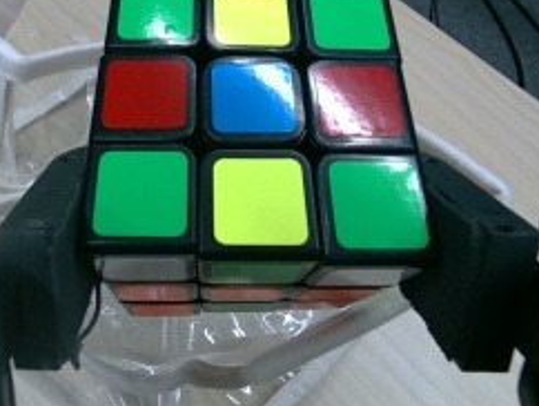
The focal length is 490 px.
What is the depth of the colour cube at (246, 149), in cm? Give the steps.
Physical span ≈ 5.3 cm
Endpoints: (90, 149), (415, 149)
Span in pixels = 415 - 90 = 325 px
Distance = focal length × physical span / span in pixels = 490 × 5.3 / 325 = 8.0 cm
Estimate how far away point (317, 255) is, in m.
0.07
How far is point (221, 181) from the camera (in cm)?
7.6
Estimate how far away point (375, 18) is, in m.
0.09
